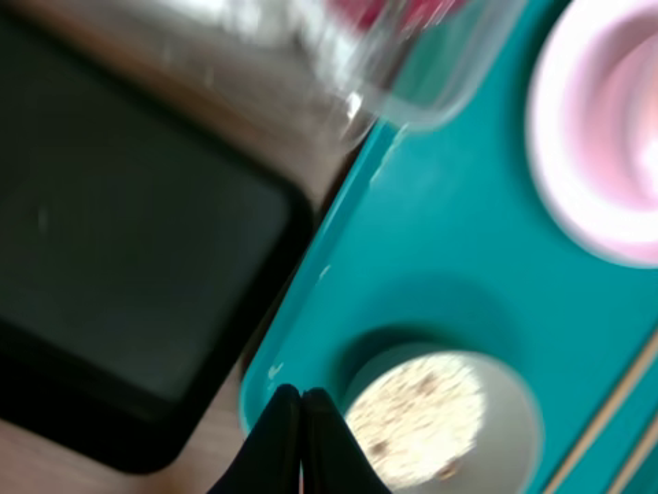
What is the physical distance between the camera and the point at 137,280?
260mm

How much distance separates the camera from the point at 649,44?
27.2 cm

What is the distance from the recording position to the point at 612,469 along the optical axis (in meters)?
0.338

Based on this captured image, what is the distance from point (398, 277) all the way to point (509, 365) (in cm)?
10.3

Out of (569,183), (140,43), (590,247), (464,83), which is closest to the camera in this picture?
(464,83)

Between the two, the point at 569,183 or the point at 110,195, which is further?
the point at 569,183

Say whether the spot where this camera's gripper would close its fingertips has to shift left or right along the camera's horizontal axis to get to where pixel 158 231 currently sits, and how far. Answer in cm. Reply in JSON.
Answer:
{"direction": "left", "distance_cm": 9.5}

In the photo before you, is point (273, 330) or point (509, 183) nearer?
point (273, 330)

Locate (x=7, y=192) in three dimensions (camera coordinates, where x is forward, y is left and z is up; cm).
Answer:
(24.1, 18.3, 3.1)

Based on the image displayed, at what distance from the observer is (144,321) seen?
0.265 metres

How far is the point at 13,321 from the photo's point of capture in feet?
0.827

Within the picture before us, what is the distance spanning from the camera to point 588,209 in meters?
0.283

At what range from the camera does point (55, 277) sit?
0.827ft

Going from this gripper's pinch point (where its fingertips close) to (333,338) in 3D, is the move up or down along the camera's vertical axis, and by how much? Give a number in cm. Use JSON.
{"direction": "down", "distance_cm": 2.4}

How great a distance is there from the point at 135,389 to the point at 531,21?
0.332 metres

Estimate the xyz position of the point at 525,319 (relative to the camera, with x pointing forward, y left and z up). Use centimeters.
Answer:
(30.7, -13.2, -4.9)

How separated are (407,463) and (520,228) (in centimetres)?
16.7

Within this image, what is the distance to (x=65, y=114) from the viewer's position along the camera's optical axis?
23.9 centimetres

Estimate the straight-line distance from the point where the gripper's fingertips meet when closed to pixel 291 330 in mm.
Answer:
187

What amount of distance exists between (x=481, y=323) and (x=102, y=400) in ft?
0.819

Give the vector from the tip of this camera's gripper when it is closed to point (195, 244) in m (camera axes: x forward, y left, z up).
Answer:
(0.168, 0.074, 0.035)

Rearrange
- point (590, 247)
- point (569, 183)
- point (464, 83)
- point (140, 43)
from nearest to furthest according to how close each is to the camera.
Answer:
point (464, 83), point (140, 43), point (569, 183), point (590, 247)

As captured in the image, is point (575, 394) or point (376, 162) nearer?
point (376, 162)

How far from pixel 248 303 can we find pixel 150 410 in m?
0.094

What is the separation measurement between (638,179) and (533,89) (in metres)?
0.079

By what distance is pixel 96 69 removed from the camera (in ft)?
0.782

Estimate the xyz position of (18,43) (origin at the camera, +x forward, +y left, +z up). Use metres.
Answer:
(0.230, 0.168, 0.110)
